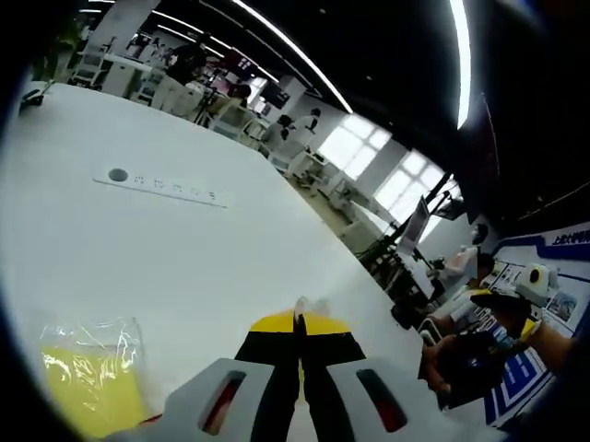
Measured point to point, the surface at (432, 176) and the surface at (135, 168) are 5178 millimetres apart.
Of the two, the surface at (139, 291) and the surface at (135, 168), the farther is the surface at (135, 168).
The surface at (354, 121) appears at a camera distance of 5069 millimetres.
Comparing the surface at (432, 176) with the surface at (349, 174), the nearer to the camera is the surface at (432, 176).
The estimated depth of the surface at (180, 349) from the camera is 133 millimetres.
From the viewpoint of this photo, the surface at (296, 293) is 325 millimetres away.
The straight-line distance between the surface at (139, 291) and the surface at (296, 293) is 249 millimetres.
